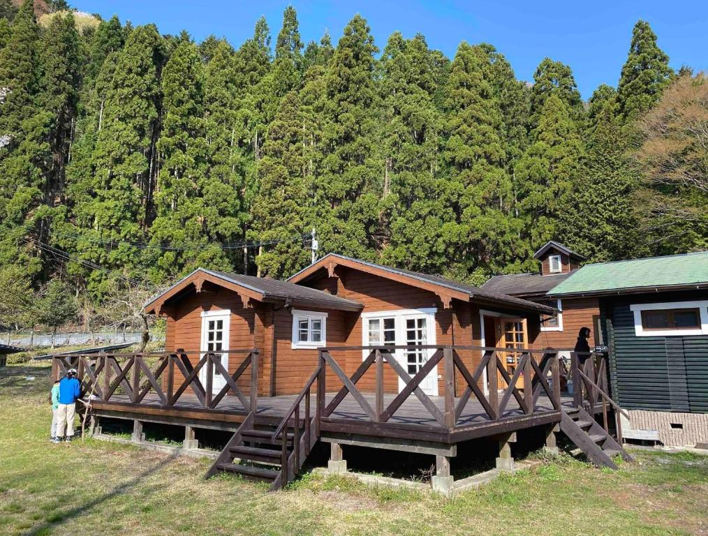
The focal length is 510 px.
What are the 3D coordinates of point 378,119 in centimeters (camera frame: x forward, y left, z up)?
(3512, -172, 1030)

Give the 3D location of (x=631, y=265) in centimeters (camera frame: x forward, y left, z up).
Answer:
(1212, -665, 6)

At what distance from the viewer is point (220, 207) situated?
30578 mm

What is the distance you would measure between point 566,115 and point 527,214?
7.61 m

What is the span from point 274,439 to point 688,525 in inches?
198

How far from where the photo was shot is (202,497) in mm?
6426

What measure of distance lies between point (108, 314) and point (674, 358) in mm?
23982

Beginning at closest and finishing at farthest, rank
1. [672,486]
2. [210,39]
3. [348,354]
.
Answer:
[672,486]
[348,354]
[210,39]

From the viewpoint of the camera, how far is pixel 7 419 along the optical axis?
1263 centimetres

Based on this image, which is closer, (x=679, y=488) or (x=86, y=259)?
(x=679, y=488)

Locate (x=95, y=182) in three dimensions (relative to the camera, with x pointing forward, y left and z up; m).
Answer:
(31.23, 15.97, 5.28)

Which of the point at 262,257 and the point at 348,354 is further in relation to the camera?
the point at 262,257

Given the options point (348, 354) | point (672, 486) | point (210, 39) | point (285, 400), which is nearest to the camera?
point (672, 486)

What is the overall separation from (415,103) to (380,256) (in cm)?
1044

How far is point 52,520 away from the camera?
222 inches

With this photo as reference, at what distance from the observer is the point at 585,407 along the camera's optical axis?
9.77 m

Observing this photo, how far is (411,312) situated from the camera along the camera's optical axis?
41.2ft

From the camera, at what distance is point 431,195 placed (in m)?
30.7

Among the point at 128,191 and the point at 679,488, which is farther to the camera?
the point at 128,191

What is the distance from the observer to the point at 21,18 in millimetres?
38844

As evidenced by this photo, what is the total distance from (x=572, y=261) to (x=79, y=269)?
27315 mm

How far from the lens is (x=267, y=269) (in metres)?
28.7

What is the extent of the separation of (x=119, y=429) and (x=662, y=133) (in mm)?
25819
